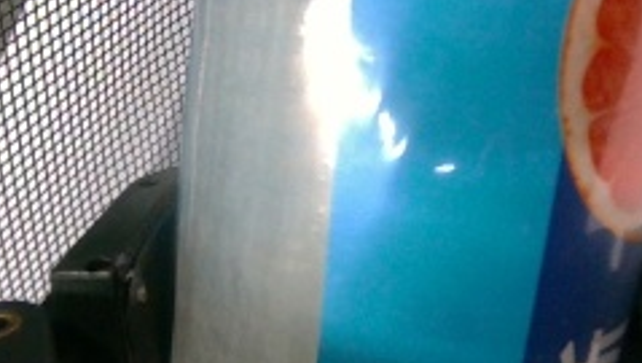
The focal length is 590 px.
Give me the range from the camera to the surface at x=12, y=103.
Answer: 0.231 metres
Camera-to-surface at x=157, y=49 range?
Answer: 0.210 metres
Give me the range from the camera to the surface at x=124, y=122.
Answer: 0.212 metres
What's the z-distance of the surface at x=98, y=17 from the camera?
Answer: 0.222 metres
